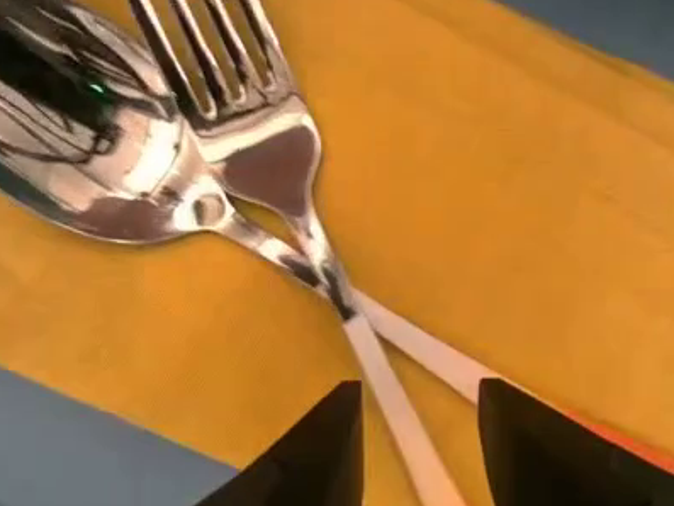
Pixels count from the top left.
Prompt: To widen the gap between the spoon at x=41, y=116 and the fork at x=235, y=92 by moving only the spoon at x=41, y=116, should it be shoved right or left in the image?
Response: left

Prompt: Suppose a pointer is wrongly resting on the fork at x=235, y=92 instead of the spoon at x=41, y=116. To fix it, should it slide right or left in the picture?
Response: left

